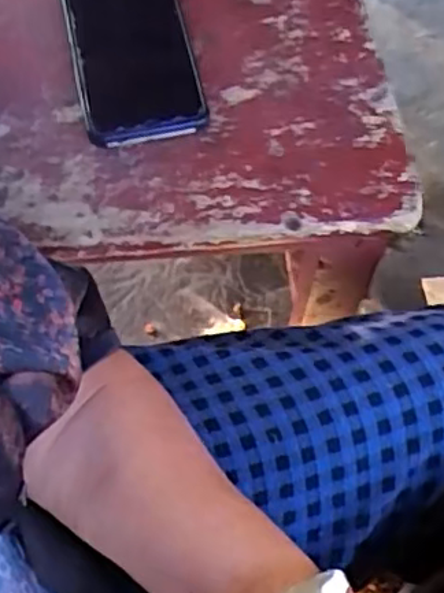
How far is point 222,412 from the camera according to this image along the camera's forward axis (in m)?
0.42

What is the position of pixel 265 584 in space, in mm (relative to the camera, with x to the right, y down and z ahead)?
(16, 107, 289)

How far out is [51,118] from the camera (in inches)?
19.50

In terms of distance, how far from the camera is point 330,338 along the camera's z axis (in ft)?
1.45

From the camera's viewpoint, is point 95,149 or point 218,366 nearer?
point 218,366

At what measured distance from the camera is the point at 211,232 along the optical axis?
47.1 cm

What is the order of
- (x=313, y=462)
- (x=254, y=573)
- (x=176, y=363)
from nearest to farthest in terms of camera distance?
(x=254, y=573) < (x=313, y=462) < (x=176, y=363)

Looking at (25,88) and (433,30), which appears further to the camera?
(433,30)

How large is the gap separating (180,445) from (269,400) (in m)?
0.09

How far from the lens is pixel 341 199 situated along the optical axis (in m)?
0.48

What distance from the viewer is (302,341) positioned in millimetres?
446

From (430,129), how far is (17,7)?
824 mm

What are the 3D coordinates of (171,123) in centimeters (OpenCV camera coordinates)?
(-3.2, -11.0, 49.0)

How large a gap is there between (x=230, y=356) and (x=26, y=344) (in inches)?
6.05

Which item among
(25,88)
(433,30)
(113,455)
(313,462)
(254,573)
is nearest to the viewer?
(254,573)

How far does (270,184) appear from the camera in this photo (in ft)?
1.58

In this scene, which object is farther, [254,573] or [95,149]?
[95,149]

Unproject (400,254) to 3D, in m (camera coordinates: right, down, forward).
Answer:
(0.242, -0.057, 1.036)

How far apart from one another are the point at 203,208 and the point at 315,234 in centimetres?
7.2

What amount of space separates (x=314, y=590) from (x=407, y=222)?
0.27 metres

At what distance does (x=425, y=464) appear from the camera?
40.9 centimetres

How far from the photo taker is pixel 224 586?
0.977ft

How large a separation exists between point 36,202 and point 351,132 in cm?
20.8
